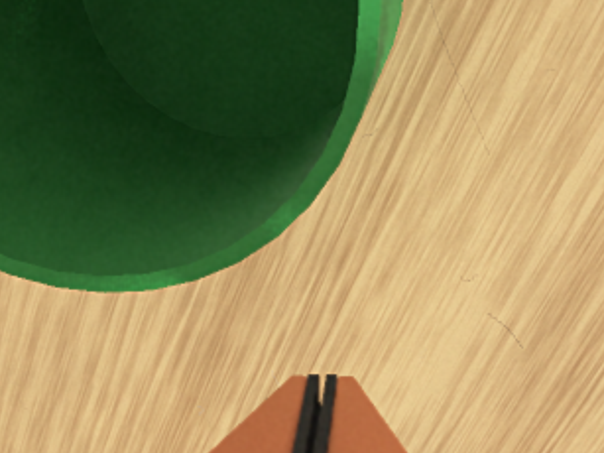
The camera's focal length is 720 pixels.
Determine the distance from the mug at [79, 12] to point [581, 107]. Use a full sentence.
The real-world distance between the mug at [79, 12] and point [581, 107] is approximately 14.0 centimeters.
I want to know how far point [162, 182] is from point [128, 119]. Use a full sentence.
The 3D distance between point [162, 182] and point [128, 119] comes to 3.5 centimeters.
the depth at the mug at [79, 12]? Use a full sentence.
Along the camera's viewing axis, the mug at [79, 12] is 20.5 centimeters out.
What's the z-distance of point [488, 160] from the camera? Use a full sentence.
Point [488, 160] appears at a camera distance of 20.8 centimeters.
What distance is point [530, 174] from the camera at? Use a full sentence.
The z-distance from the camera to point [530, 174] is 20.7 centimeters.
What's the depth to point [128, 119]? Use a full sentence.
Point [128, 119] sits 19.8 centimeters from the camera.
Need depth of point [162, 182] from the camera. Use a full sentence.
From where the picture was taken, point [162, 182] is about 17.1 centimeters away.
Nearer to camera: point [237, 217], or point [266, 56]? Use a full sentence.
The nearer to the camera, of point [237, 217] and point [266, 56], is point [237, 217].
